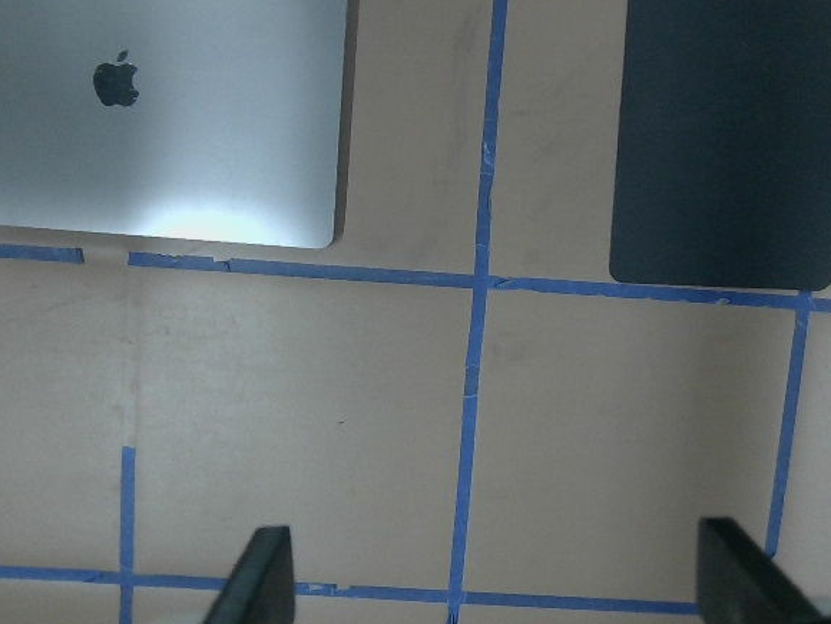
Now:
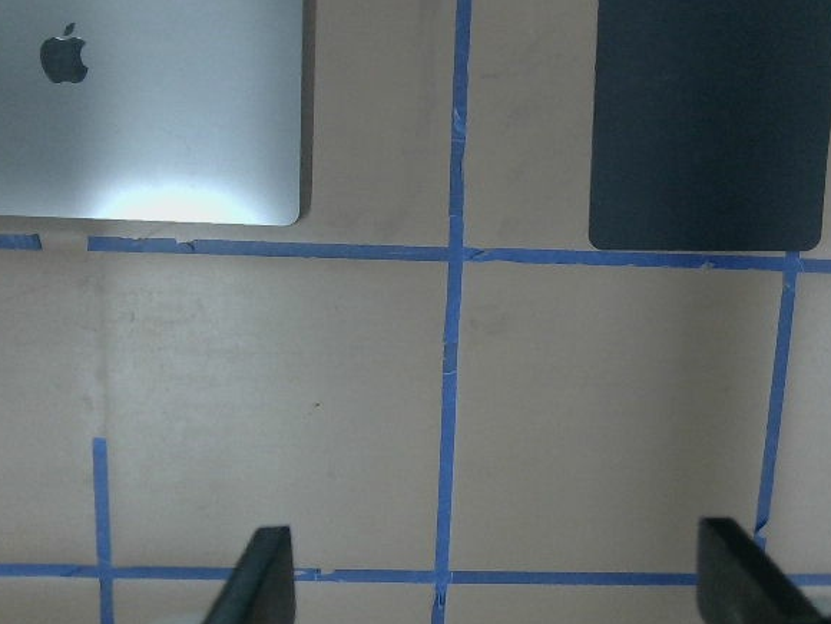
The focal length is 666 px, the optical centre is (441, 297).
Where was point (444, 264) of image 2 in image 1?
[469, 291]
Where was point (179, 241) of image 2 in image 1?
[216, 260]
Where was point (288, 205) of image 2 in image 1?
[323, 229]
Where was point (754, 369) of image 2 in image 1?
[766, 403]
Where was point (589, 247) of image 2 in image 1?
[609, 279]
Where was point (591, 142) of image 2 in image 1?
[614, 179]
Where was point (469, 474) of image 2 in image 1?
[485, 495]
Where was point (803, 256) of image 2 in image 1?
[815, 295]
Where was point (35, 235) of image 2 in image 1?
[78, 249]
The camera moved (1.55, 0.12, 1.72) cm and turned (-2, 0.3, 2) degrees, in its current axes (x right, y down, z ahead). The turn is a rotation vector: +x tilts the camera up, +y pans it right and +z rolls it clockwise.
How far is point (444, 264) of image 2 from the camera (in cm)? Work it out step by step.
Match in image 1: (469, 291)
Lens distortion: small
Corrected for the turn = (469, 291) rotated by (2, -0.3, -2) degrees = (465, 267)
Disparity in x = 465 - 444 = 21 px
Pixels from centre = 465 - 441 = 24 px
Depth = (focal length * move right - pixels from centre * move ahead) / disparity = (666 * 1.55 - 24 * 1.72) / 21 = (1032.3 - 41.28) / 21 = 991.02 / 21 = 47.2 cm
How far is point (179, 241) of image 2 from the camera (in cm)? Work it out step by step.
Match in image 1: (216, 260)
Lens distortion: small
Corrected for the turn = (216, 260) rotated by (2, -0.3, -2) degrees = (210, 245)
Disparity in x = 210 - 179 = 31 px
Pixels from centre = 210 - 441 = -231 px
Depth = (focal length * move right - pixels from centre * move ahead) / disparity = (666 * 1.55 - (-231) * 1.72) / 31 = (1032.3 - (-397.32)) / 31 = 1429.62 / 31 = 46.1 cm
